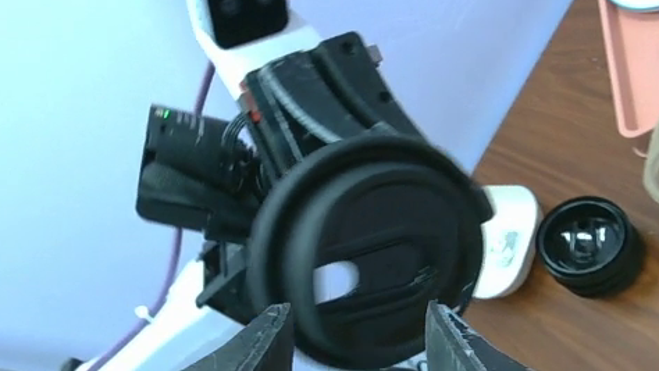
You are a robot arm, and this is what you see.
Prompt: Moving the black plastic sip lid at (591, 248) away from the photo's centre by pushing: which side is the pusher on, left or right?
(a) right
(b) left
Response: b

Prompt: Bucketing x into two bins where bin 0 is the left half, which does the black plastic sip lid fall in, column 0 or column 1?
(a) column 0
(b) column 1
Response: b

